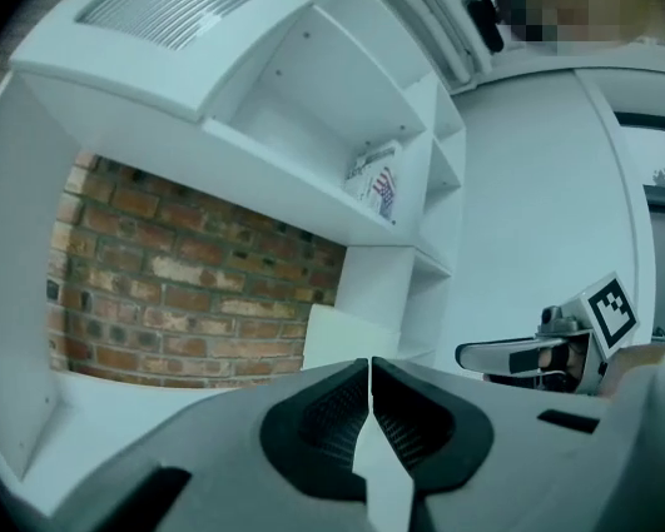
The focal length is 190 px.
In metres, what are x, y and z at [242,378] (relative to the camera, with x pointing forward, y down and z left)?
(0.477, 0.312, 0.261)

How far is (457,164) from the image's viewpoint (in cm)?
58.5

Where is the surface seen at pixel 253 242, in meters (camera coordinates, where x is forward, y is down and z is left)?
(0.480, -0.060, 0.204)

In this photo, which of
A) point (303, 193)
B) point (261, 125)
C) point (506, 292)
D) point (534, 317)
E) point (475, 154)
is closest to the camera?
point (303, 193)

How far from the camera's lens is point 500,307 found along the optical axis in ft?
2.005

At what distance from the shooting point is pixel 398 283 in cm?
39.0

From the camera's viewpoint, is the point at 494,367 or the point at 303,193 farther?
the point at 303,193

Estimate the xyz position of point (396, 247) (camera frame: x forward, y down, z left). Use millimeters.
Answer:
(414, -43, -145)

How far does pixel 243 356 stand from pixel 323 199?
464mm

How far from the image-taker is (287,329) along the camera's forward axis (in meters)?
0.554

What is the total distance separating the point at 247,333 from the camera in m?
0.486

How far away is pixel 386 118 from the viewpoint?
40.2 centimetres

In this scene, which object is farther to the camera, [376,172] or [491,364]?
[376,172]

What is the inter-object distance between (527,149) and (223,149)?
50.22 inches

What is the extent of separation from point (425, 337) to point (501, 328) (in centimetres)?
40.4

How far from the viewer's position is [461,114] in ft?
2.996

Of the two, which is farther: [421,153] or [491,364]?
[421,153]

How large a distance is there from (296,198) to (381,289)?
271 mm

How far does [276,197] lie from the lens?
299mm

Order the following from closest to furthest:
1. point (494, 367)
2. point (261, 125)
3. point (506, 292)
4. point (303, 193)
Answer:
point (494, 367), point (303, 193), point (261, 125), point (506, 292)

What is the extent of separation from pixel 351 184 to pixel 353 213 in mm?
273

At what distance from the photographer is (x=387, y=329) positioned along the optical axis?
39.1 cm

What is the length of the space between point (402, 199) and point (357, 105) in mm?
269
